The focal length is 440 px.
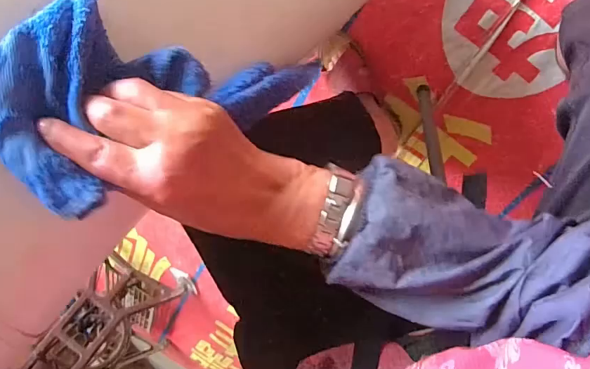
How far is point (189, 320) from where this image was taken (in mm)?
1724

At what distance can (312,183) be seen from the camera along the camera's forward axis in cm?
26.1

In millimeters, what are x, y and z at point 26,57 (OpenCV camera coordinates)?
(-161, -71, 214)

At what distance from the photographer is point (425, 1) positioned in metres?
0.69

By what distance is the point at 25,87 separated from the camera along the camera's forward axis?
21.3 centimetres

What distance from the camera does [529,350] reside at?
0.673 ft

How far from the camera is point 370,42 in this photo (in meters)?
0.77

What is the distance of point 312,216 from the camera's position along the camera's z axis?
25.8 cm

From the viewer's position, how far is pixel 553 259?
0.718 feet

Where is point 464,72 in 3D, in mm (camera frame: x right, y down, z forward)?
(307, -202, 728)

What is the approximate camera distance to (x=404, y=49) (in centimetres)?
75.5

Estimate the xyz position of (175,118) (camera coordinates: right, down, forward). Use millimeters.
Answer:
(-65, -35, 227)
